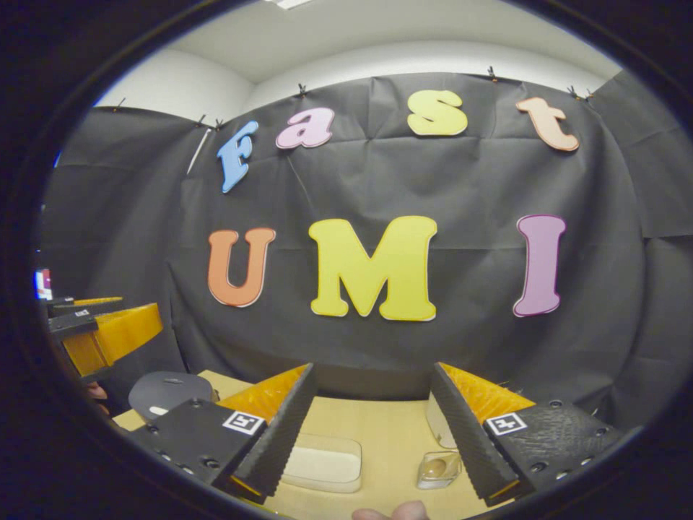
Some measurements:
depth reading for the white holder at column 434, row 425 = 16.6 inches
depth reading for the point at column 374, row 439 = 17.5 inches
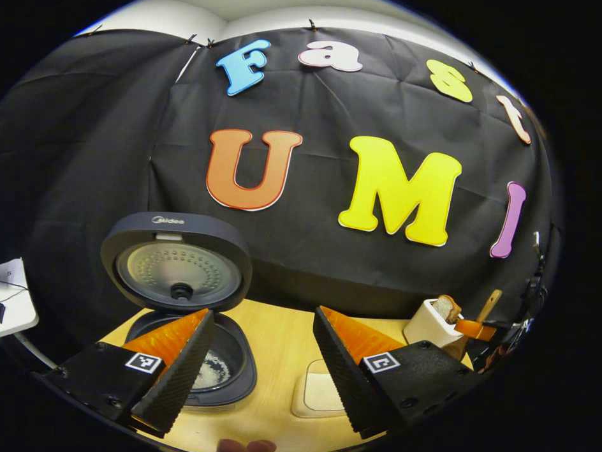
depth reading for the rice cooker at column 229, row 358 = 11.3 inches
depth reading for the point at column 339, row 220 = 20.9 inches
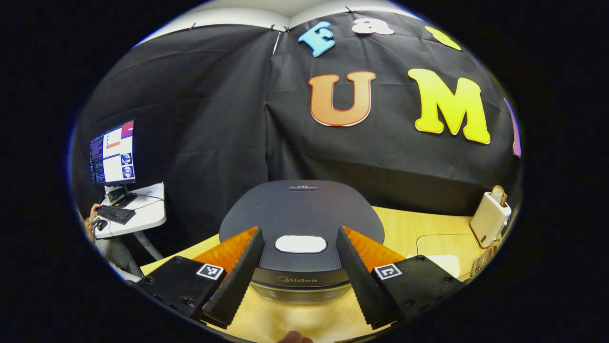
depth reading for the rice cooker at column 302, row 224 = 6.8 inches
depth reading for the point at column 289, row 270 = 4.3 inches
